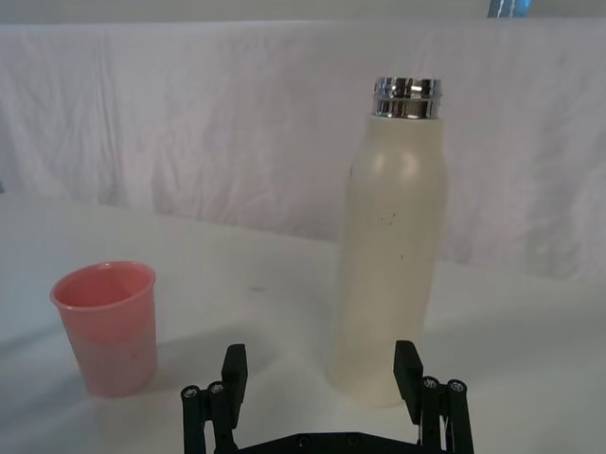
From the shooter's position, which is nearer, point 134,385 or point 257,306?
point 134,385

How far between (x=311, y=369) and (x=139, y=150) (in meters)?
0.561

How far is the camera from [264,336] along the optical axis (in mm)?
348

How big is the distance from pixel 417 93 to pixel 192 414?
0.632 feet

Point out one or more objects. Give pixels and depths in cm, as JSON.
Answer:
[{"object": "cup lid", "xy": [106, 326], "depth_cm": 24.4}]

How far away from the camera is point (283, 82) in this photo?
561 mm

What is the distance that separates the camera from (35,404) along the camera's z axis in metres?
0.267

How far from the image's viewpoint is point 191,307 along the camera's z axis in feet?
1.265

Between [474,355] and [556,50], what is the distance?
0.380m

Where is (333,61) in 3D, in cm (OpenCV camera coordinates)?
(3.9, -24.4, 52.8)

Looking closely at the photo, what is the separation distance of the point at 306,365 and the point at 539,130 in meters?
0.422

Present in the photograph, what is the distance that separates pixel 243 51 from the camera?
22.30 inches

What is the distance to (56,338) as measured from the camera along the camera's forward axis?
1.097ft

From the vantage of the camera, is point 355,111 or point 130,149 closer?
point 355,111

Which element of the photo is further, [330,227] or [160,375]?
[330,227]

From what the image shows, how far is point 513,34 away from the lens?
45.2 cm

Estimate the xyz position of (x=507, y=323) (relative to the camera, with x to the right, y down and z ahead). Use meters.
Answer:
(0.202, 0.092, 0.374)

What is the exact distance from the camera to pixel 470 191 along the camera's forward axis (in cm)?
52.8
